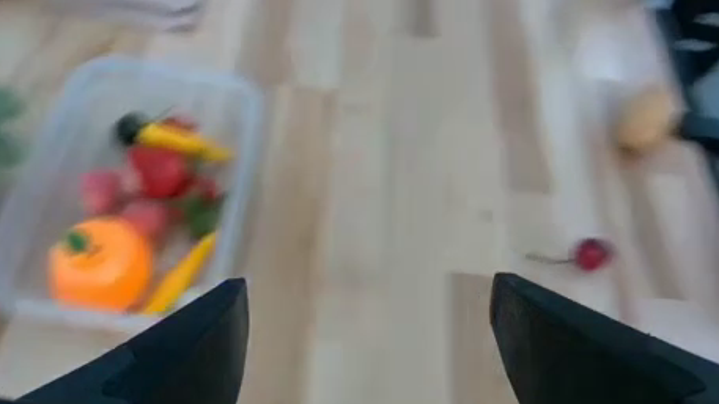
Q1. which is nearer, the spot at x=272, y=2 or the spot at x=398, y=312
A1. the spot at x=398, y=312

Q2. Can you estimate how far the spot at x=205, y=252 is from the spot at x=499, y=357?
A2. 0.197 metres

Q3. Tell me the distance from the viewpoint to the spot at x=686, y=82.
A3. 0.509 metres

Q4. whats closer to the camera the spot at x=486, y=24 or the spot at x=205, y=252
A4. the spot at x=205, y=252

Q5. Camera-to-spot at x=499, y=357 range?
A5. 0.327 metres

Q6. If I'm looking through this camera, how far away is the spot at x=346, y=238?
A6. 0.349 metres

